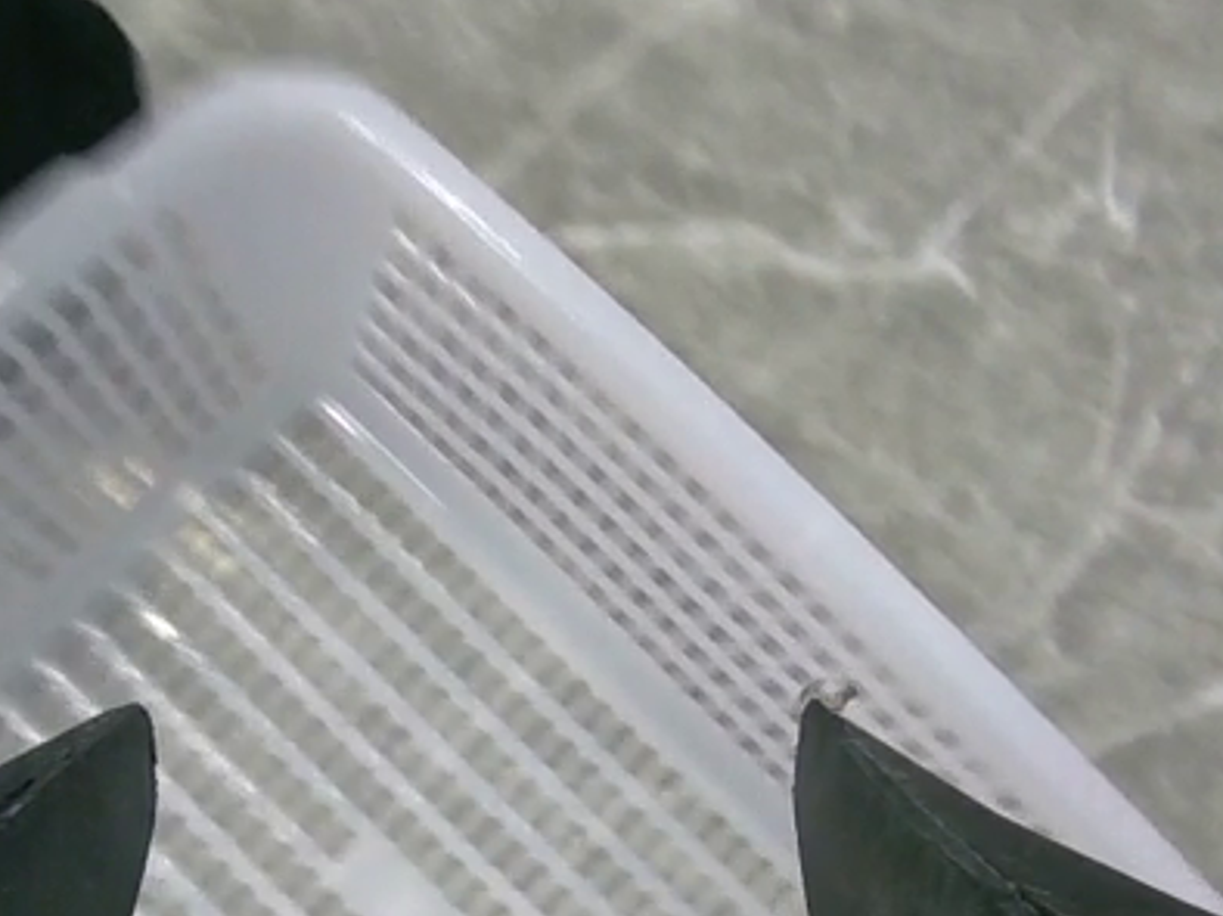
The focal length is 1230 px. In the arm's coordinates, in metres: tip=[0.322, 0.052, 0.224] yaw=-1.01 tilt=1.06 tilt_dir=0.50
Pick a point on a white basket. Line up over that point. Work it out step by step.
White basket: pixel (262, 445)
Going straight down, the gripper lands at: (423, 778)
Offset right in the image ≈ -0.051 m
Offset up in the image ≈ 0.101 m
Image right, in the arm's axes = (cos(yaw), sin(yaw)) = (cos(-1.01), sin(-1.01)) = (0.532, -0.847)
Image up, in the arm's axes = (-sin(yaw), cos(yaw)) = (0.847, 0.532)
Move = offset right × image right + offset up × image up = -0.051 × (0.532, -0.847) + 0.101 × (0.847, 0.532) = (0.058, 0.097) m
New position = tip + move = (0.322, 0.052) + (0.058, 0.097) = (0.380, 0.149) m
Distance to move = √(0.058² + 0.097²) = 0.113 m
Lined up to begin with (within 0.02 m)? 0.113 ≥ 0.02, so no
